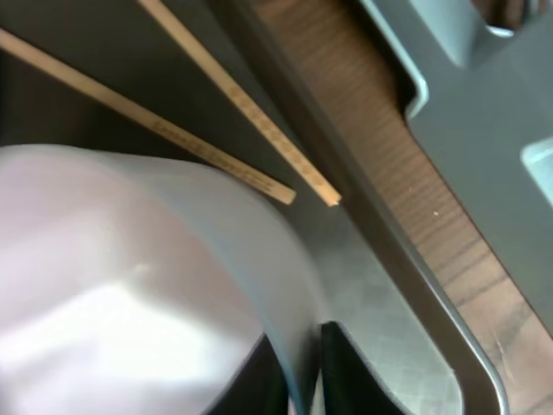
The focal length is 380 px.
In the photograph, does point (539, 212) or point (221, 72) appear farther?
point (221, 72)

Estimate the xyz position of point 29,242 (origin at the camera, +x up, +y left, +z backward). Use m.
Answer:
(-0.011, 0.078, -0.124)

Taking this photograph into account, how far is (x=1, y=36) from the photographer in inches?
7.29

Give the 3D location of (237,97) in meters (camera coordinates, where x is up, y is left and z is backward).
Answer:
(0.052, 0.018, -0.179)

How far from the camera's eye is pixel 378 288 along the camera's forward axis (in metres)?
0.177

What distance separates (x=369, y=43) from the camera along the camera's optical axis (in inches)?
7.20

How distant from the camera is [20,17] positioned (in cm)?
18.6

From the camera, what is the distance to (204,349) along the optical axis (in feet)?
0.420

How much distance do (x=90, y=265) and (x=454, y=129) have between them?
14.5 centimetres

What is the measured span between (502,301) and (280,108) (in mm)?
146

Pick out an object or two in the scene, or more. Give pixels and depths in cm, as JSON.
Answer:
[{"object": "bowl", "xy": [104, 265], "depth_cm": 12.7}]

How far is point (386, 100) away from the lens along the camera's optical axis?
182 millimetres

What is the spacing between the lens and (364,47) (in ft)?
0.600

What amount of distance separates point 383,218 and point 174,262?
99 mm

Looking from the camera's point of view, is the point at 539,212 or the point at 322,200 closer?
the point at 539,212

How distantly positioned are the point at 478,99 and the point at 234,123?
0.106 meters

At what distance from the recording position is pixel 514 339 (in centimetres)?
17.9

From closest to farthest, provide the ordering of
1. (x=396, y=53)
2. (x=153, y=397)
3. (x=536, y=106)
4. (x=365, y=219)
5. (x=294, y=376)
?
(x=294, y=376) < (x=536, y=106) < (x=153, y=397) < (x=396, y=53) < (x=365, y=219)
